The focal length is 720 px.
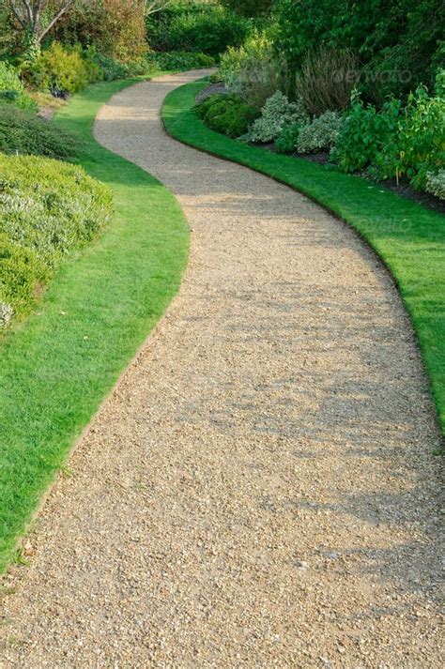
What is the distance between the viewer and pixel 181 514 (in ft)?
13.3

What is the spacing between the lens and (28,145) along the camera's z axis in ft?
40.1

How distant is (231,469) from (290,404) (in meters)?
0.93

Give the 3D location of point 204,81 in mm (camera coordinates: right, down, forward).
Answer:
(-716, -9915, 28250)

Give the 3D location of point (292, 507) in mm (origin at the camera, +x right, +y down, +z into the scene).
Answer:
(399, 987, 4125)

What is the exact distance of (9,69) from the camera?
70.3 feet

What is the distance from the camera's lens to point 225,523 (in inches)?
157

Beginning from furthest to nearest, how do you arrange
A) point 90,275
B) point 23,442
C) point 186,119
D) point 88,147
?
point 186,119, point 88,147, point 90,275, point 23,442

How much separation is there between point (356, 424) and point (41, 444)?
2103 millimetres

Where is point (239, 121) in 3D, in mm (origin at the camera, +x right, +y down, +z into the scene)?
(388, -4758, 16125)

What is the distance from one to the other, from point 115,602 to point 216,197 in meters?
8.62

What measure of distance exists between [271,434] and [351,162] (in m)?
8.10

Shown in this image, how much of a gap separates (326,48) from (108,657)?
13761 millimetres

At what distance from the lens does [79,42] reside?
29.7 m

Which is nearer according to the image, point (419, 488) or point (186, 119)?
point (419, 488)

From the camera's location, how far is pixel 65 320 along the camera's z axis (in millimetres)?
6508

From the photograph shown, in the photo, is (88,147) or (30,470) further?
(88,147)

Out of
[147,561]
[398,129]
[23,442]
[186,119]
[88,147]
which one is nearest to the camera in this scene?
[147,561]

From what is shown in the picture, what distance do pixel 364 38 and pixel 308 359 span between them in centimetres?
1039

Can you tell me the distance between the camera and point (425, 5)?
12.1m

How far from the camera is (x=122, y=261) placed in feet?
26.3

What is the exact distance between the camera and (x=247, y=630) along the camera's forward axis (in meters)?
3.27

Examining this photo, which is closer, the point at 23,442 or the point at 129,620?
the point at 129,620
